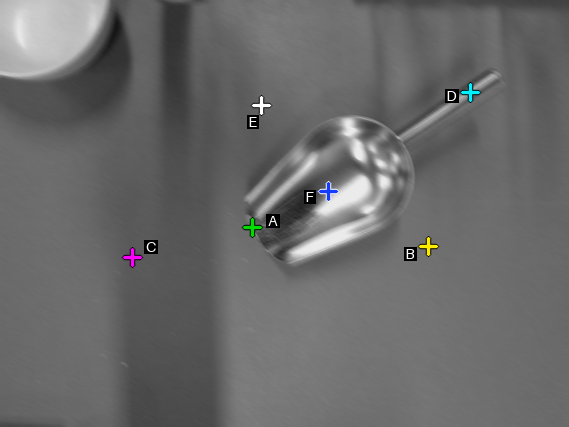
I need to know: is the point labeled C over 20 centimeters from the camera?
yes
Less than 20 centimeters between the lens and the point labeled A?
no
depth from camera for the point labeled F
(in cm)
35.2
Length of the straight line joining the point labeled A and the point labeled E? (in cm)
11.2
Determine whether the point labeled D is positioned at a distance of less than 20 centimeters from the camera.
no
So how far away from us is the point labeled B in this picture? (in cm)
37.7
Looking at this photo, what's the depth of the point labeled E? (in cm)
37.8
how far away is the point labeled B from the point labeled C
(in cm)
26.9
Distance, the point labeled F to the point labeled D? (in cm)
14.0
